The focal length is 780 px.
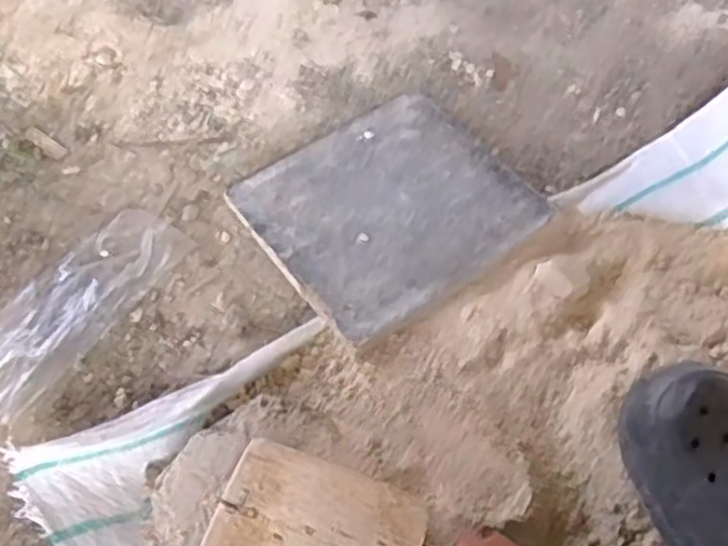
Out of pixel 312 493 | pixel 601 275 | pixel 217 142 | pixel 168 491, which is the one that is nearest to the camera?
pixel 312 493

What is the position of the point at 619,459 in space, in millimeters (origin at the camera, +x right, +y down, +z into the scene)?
(202, 147, 614)

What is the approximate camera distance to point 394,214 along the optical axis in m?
0.769

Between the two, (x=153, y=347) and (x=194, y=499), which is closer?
(x=194, y=499)

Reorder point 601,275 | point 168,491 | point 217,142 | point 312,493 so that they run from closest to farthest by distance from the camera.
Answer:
1. point 312,493
2. point 168,491
3. point 601,275
4. point 217,142

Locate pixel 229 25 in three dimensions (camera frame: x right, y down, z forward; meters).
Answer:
(-0.161, -0.295, 0.936)

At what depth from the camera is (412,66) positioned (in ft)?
2.946

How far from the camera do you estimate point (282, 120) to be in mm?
862

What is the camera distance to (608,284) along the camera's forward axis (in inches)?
28.91

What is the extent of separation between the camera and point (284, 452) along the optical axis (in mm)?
564

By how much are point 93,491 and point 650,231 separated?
0.568 m

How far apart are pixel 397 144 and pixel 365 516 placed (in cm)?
41.3

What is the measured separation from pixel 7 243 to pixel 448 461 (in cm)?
48.1

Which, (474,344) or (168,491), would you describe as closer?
(168,491)

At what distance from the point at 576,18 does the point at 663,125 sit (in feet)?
0.586

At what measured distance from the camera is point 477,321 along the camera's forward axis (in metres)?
0.695

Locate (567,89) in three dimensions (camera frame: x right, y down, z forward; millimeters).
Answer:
(230, -207, 877)

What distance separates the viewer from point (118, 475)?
662 millimetres

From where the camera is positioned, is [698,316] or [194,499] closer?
[194,499]

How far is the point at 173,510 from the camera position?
597mm

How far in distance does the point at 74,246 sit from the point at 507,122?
47.5 centimetres

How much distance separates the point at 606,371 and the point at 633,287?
100mm

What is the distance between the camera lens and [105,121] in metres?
0.862
